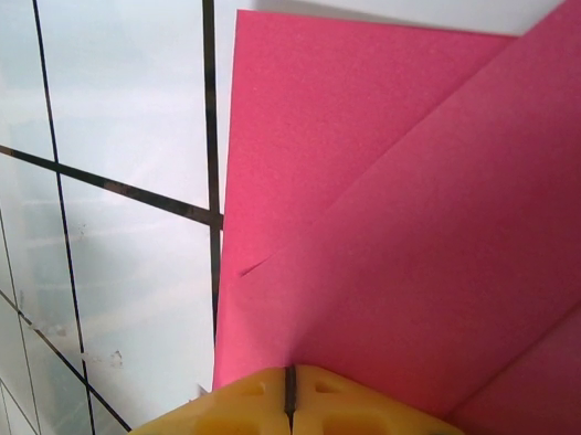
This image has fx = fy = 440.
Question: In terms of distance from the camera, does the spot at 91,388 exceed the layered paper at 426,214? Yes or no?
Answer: yes

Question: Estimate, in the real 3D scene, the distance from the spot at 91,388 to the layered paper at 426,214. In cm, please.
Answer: 18.6

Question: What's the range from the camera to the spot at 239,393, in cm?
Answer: 7.6

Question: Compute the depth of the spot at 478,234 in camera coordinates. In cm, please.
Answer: 6.2

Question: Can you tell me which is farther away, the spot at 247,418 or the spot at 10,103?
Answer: spot at 10,103

